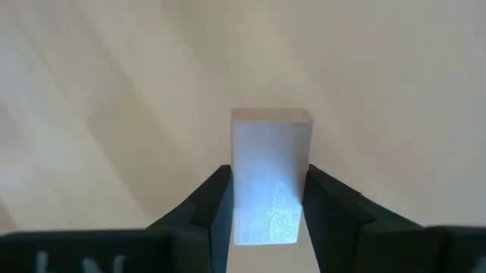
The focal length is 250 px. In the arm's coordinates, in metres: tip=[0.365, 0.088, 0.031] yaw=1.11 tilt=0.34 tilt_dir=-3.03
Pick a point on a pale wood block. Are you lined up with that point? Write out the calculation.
Pale wood block: pixel (272, 163)
Spot straight below the gripper: (266, 178)
Error right in the image: about 0.004 m
Error up in the image: about 0.008 m
Image right, in the arm's axes = (cos(yaw), sin(yaw)) = (cos(1.11), sin(1.11)) = (0.445, 0.896)
Image up, in the arm's axes = (-sin(yaw), cos(yaw)) = (-0.896, 0.445)
Move = error right * image right + error up * image up = 0.004 * (0.445, 0.896) + 0.008 * (-0.896, 0.445) = (-0.005, 0.007) m
New position = tip + move = (0.365, 0.088) + (-0.005, 0.007) = (0.360, 0.095) m
Distance to move = sqrt((-0.005)^2 + 0.007^2) = 0.009 m
Lined up (within 0.02 m)? 0.009 < 0.02, so yes
